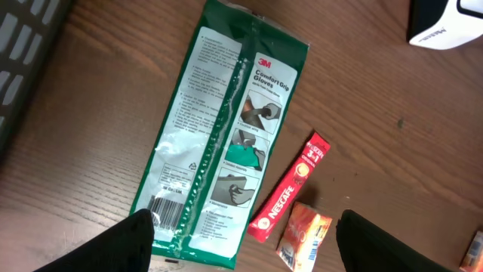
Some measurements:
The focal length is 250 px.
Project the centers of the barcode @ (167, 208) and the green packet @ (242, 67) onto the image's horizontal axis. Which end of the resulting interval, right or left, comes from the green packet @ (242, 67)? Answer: right
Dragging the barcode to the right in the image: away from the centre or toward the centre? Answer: toward the centre
